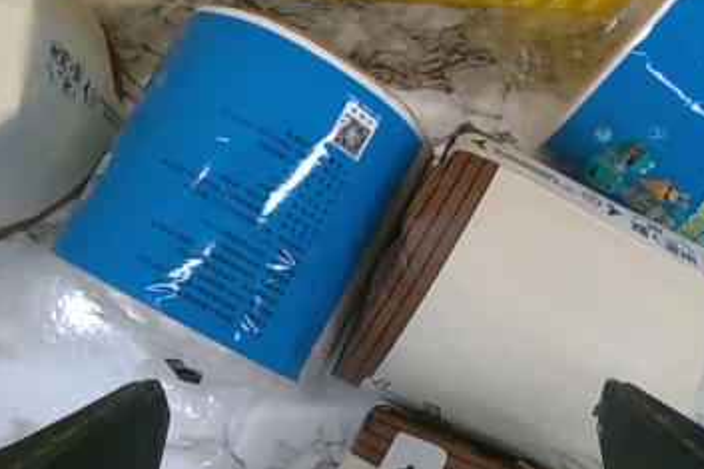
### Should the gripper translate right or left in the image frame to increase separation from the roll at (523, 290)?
left

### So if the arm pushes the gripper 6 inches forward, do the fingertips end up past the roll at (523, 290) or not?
yes

